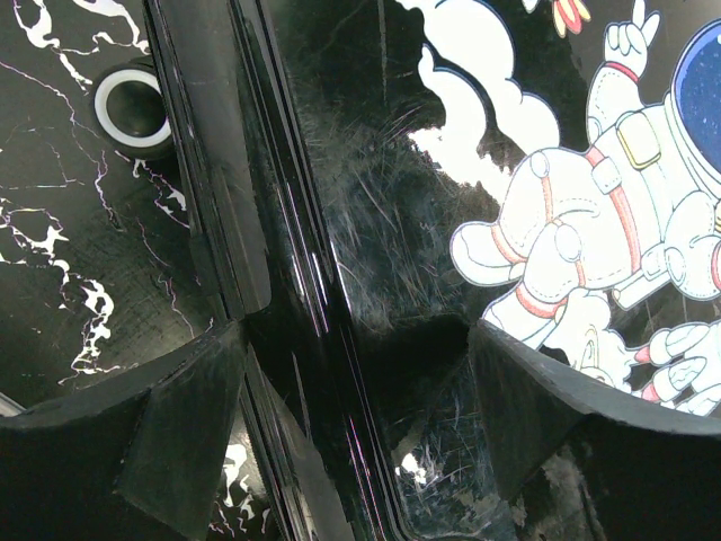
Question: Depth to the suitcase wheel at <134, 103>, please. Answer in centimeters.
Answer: 28.4

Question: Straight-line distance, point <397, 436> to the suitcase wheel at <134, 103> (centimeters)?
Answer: 27.0

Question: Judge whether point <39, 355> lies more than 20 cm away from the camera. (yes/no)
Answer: Yes.

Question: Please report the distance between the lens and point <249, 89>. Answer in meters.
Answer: 0.121

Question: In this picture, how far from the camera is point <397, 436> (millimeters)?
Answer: 141

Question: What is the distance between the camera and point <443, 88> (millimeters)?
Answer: 142

